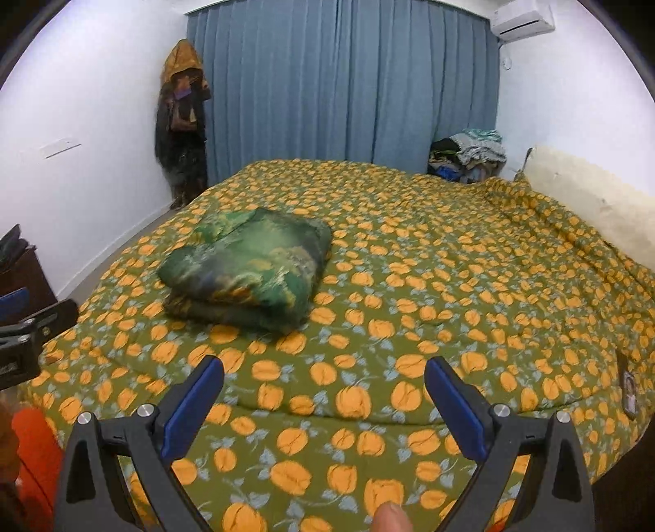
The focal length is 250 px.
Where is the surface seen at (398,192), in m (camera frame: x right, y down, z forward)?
(0.340, -0.415, 1.075)

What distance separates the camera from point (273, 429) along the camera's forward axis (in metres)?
0.267

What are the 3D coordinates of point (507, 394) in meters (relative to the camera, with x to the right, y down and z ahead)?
(0.279, 0.169, 0.281)

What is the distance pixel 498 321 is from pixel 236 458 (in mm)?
506

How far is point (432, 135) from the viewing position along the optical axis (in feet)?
6.434

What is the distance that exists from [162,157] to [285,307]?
2.382 metres

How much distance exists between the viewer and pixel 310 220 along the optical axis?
0.584 m

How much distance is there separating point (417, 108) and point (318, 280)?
7.385ft

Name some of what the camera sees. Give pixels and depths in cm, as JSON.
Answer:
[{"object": "green patterned garment", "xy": [250, 272], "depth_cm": 38.1}]

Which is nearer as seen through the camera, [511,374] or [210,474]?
[210,474]

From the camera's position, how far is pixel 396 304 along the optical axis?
0.466 meters

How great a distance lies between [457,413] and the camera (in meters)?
0.083

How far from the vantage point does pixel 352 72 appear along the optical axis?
5.599 feet

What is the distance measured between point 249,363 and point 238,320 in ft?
0.257

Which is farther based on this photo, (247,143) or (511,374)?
(247,143)

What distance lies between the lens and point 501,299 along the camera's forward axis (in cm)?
47.9

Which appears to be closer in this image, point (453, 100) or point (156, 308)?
point (156, 308)

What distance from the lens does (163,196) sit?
2.203 metres
